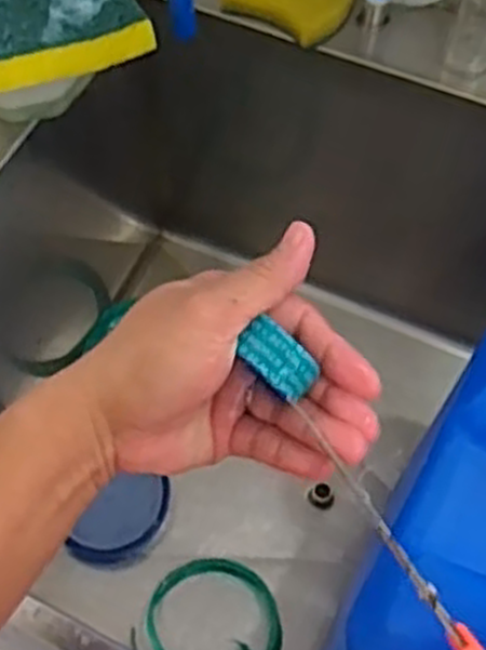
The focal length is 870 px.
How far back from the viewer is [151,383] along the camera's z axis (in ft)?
1.107

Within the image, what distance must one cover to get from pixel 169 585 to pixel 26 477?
55.3 cm

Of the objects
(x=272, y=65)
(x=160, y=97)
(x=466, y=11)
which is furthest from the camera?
(x=272, y=65)

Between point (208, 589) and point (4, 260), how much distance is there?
38.1 cm

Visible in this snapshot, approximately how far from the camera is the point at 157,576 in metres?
0.876

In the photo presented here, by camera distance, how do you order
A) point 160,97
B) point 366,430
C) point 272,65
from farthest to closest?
point 272,65 → point 160,97 → point 366,430

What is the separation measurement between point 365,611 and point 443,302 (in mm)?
453

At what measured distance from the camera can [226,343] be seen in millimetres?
344

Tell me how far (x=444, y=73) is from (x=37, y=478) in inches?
19.59

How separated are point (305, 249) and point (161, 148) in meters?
0.569

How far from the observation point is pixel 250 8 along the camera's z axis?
0.705 metres

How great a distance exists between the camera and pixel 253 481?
0.904 m

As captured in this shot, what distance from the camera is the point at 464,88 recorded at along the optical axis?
2.271 ft

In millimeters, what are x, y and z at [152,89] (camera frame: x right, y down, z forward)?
(-86, -223, 796)

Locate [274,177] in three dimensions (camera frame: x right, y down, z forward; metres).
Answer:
(0.040, -0.192, 1.106)

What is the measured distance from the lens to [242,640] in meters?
0.853

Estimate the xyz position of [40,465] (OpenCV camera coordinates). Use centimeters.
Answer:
(-8.1, 5.5, 35.0)

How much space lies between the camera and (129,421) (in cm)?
34.6

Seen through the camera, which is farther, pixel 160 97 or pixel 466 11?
pixel 160 97

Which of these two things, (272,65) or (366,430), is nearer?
(366,430)

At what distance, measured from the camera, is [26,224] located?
73.0cm

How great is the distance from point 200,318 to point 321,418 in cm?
6.6
